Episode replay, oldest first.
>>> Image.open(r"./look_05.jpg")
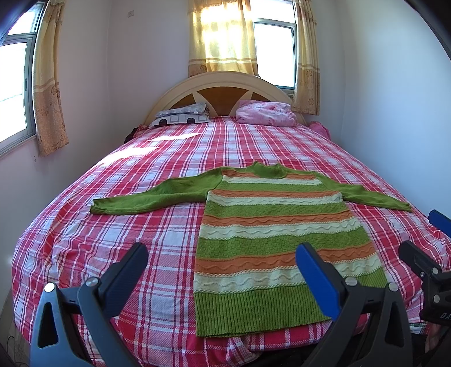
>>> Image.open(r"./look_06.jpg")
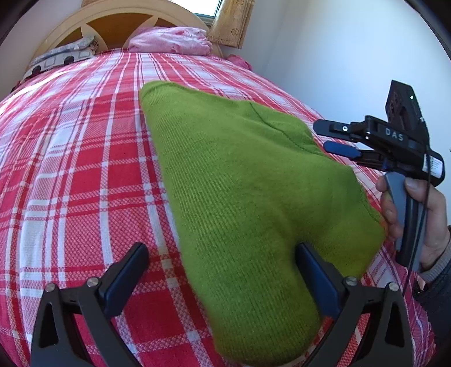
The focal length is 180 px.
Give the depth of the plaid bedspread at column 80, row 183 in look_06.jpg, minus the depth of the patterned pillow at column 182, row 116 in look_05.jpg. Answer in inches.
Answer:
-58.6 inches
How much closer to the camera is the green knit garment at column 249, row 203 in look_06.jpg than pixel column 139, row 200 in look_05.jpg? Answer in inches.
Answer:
15.0 inches
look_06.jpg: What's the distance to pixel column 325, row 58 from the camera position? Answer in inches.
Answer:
44.2 inches
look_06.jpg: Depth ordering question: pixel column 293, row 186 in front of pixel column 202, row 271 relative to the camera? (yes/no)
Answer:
no
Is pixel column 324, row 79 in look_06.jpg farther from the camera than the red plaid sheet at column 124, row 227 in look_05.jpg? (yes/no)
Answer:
yes
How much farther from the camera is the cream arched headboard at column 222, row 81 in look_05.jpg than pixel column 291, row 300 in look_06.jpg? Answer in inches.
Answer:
65.1 inches
